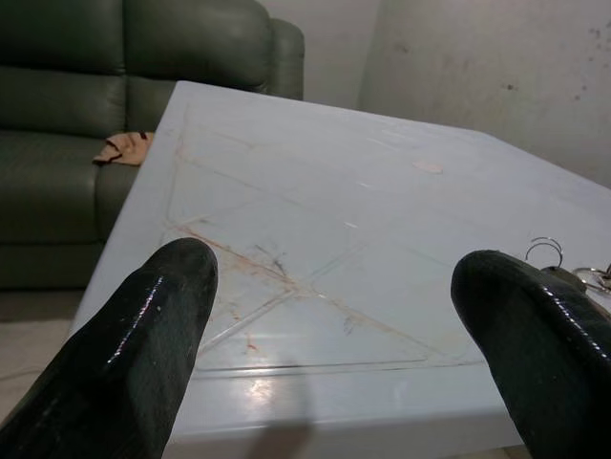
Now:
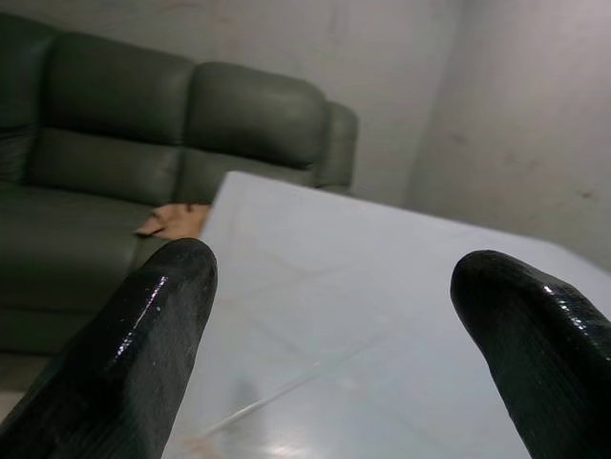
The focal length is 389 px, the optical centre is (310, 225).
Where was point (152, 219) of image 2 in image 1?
[107, 147]
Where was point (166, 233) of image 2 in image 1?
[125, 159]
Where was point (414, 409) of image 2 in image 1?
[346, 219]
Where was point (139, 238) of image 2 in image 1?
[98, 166]
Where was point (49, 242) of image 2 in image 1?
[5, 175]
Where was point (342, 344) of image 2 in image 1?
[289, 187]
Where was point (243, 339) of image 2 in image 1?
[207, 185]
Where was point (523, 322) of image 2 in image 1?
on the gripper
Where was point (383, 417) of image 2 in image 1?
[321, 222]
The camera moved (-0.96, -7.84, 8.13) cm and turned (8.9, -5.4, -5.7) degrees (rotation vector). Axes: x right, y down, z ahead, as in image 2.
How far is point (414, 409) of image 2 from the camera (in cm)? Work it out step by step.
In image 1: (346, 219)
Lens distortion: small
Corrected for the turn = (346, 219) rotated by (-8.9, 5.4, 5.7) degrees = (381, 286)
Parallax in y = 286 − 409 = -123 px
Pixels from centre = 286 − 225 = 61 px
Depth = (focal length × move down − pixels from centre × move ahead) ÷ parallax = (389 × (-7.84) − 61 × 8.13) ÷ (-123) = (-3049.76 − 495.93) ÷ (-123) = -3545.69 ÷ (-123) = 28.8 cm
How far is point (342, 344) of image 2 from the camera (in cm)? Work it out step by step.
In image 1: (289, 187)
Lens distortion: small
Corrected for the turn = (289, 187) rotated by (-8.9, 5.4, 5.7) degrees = (327, 247)
Parallax in y = 247 − 344 = -97 px
Pixels from centre = 247 − 225 = 22 px
Depth = (focal length × move down − pixels from centre × move ahead) ÷ parallax = (389 × (-7.84) − 22 × 8.13) ÷ (-97) = (-3049.76 − 178.86) ÷ (-97) = -3228.62 ÷ (-97) = 33.3 cm
